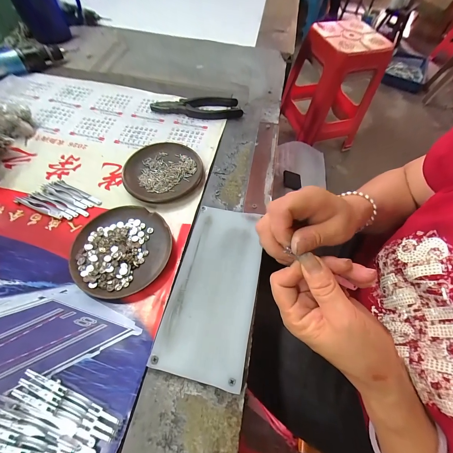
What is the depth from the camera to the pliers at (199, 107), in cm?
42.2
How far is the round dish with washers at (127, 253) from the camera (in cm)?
28.0
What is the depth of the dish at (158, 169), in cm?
34.3
